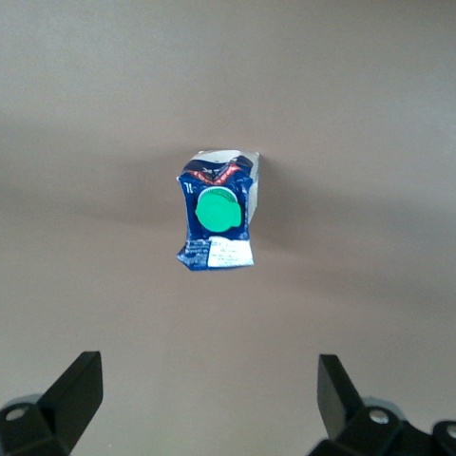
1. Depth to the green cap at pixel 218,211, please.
~27.7 centimeters
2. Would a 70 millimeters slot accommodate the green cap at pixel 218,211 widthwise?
yes
